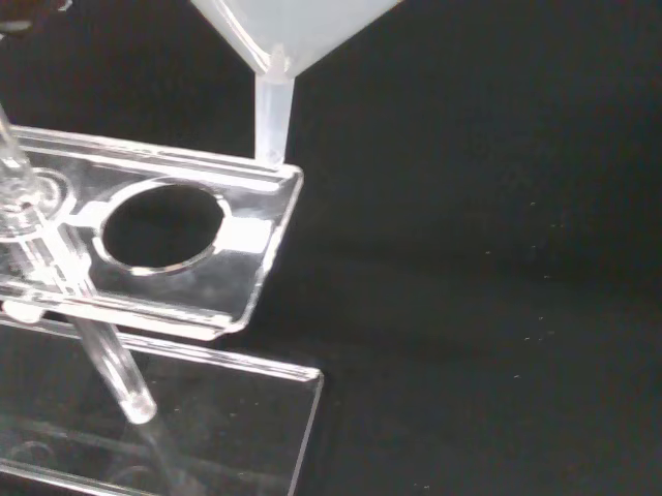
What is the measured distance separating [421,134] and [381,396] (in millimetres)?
251

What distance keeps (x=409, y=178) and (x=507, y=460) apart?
235 mm

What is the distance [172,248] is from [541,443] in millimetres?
282

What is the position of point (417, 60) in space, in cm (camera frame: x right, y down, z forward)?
(8.1, -18.4, 61.6)

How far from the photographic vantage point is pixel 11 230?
0.228 meters

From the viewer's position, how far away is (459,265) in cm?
45.1

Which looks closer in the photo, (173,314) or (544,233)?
(173,314)

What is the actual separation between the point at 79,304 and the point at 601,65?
553mm

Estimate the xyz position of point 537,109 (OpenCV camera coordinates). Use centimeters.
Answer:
(18.0, -12.5, 56.4)

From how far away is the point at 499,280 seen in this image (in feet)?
1.449

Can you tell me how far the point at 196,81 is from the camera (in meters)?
0.599

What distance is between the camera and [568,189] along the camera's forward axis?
19.62 inches

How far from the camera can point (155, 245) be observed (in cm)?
46.8

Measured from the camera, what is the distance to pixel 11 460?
1.188 ft

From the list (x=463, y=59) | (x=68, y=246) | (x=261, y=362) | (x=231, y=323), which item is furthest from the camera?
(x=463, y=59)

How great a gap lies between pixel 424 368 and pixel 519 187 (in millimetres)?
185

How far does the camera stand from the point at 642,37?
63.3cm

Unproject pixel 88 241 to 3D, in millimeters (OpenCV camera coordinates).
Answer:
(-86, -3, 223)

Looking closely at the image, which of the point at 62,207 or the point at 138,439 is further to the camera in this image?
the point at 138,439

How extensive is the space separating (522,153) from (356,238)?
16.8cm

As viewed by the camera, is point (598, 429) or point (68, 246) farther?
point (598, 429)

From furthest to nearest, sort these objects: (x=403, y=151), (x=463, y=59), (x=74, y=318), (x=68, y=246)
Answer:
1. (x=463, y=59)
2. (x=403, y=151)
3. (x=74, y=318)
4. (x=68, y=246)

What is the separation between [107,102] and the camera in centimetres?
58.0
